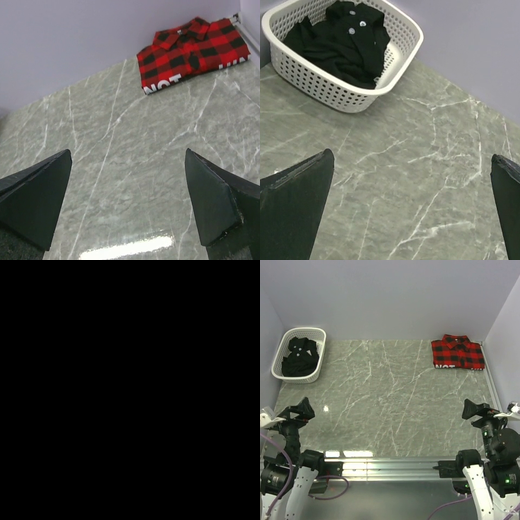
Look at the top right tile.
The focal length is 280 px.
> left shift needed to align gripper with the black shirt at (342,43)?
Yes
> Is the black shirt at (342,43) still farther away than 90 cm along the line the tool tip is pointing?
No
